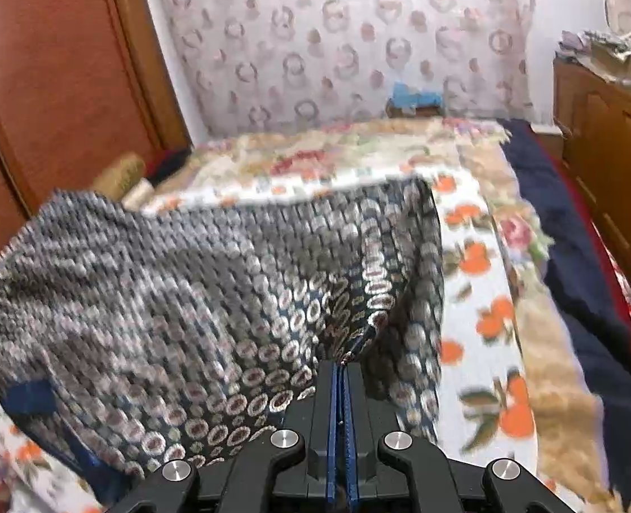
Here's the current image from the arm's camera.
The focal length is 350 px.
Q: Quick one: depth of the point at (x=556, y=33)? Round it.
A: 1.4 m
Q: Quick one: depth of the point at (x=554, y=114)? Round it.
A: 1.7 m
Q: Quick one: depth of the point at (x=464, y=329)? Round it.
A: 0.2 m
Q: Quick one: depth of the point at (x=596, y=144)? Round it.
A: 1.2 m
